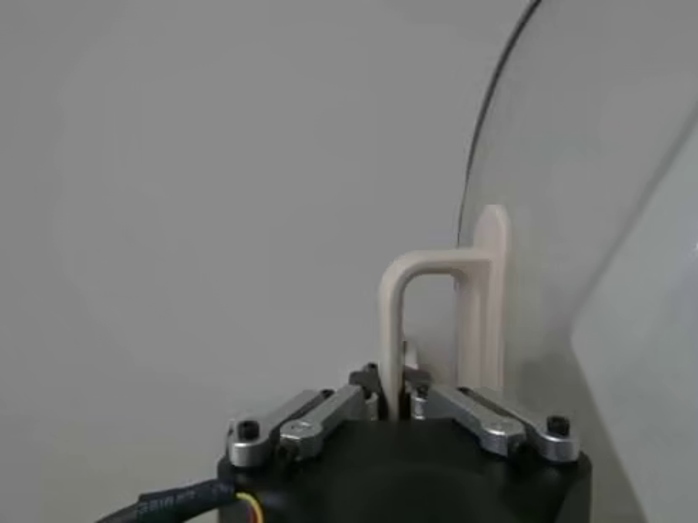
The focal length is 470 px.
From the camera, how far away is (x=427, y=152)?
0.54 metres

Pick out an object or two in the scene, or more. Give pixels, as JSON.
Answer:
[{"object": "cream handle", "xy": [451, 320]}]

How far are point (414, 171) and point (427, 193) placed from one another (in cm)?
3.4

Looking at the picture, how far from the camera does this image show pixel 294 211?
1.980 ft

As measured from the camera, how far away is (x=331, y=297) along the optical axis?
0.67 m

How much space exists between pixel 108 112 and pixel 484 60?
429 millimetres

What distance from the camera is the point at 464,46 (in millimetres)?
477

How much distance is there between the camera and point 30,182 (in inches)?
24.21

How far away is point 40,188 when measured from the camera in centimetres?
61.7

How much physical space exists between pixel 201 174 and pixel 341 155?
180 mm

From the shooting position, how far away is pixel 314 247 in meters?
0.63

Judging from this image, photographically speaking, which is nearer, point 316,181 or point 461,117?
point 461,117

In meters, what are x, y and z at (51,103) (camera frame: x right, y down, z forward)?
(-0.347, -0.185, 0.554)

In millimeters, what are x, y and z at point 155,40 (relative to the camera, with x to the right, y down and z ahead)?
(-210, -240, 512)

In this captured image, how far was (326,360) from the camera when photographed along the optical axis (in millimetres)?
736

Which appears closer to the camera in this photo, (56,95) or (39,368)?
(56,95)

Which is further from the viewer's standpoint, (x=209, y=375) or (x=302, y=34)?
(x=209, y=375)

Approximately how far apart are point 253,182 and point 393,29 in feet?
0.80
